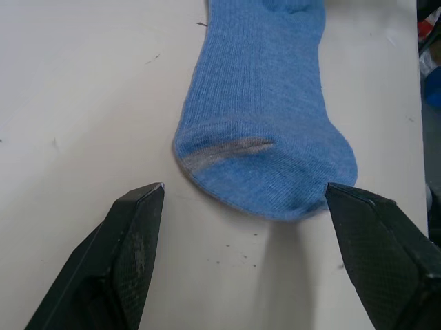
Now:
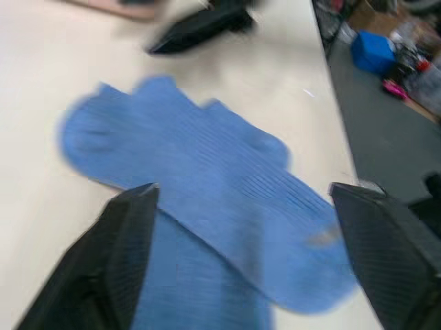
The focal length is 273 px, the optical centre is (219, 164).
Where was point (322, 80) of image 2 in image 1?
[408, 38]
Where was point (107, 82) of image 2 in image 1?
out of view
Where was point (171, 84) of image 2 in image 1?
out of view
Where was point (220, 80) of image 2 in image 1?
out of view
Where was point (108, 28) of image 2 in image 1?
out of view
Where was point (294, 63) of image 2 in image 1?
[381, 14]
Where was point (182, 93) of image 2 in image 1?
out of view
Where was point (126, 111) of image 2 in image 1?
out of view
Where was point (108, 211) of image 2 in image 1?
on the gripper
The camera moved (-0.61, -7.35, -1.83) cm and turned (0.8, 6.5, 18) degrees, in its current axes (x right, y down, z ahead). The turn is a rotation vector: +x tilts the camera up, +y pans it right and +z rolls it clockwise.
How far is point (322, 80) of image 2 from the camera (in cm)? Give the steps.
In image 1: (408, 38)
Lens distortion: too large to triangulate
Depth ~ 30.2 cm
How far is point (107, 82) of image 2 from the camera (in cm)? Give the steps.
In image 1: out of view, so can't triangulate
Depth ~ 22.0 cm
